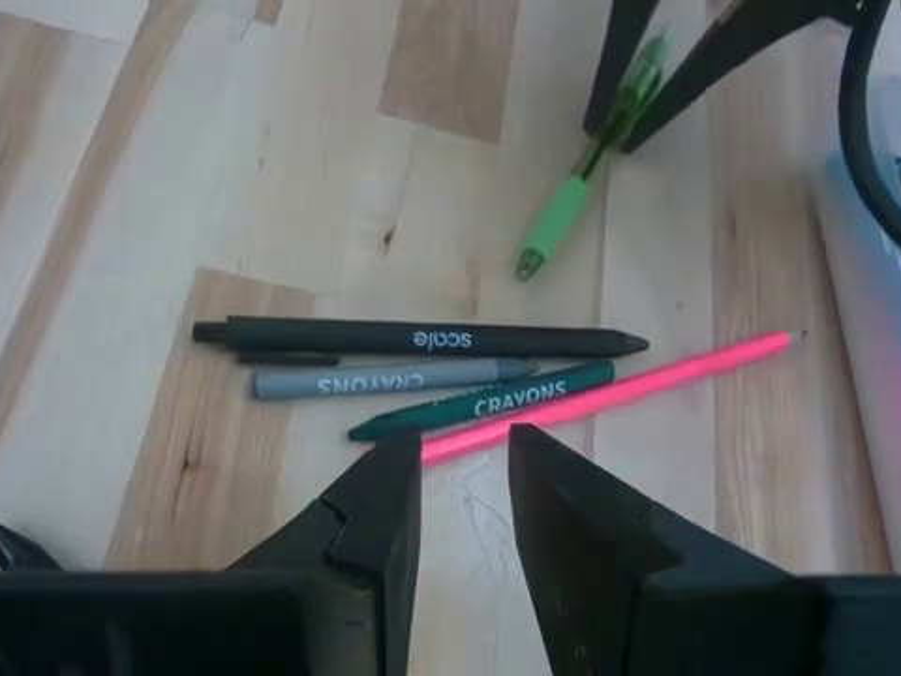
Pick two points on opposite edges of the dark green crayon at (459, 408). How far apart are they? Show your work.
True size ~ 8.9 cm
Endpoints: (350, 437), (615, 368)
Apparent size = sqrt((615 - 350)**2 + (437 - 368)**2) = 274 px
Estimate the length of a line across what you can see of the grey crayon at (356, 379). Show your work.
True size ~ 8.9 cm
Endpoints: (250, 384), (535, 373)
Apparent size = sqrt((535 - 250)**2 + (384 - 373)**2) = 285 px
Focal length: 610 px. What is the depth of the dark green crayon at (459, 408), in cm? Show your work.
Depth = focal length * true size / apparent size = 610 * 8.9 / 274 = 19.8 cm
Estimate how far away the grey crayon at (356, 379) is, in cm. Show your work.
Depth = focal length * true size / apparent size = 610 * 8.9 / 285 = 19.0 cm
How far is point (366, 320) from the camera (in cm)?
19.0
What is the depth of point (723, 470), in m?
0.20
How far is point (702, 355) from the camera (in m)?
0.21
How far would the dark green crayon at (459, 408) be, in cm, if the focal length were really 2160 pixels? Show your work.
Depth = focal length * true size / apparent size = 2160 * 8.9 / 274 = 70.2 cm
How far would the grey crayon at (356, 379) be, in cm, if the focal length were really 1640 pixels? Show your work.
Depth = focal length * true size / apparent size = 1640 * 8.9 / 285 = 51.2 cm
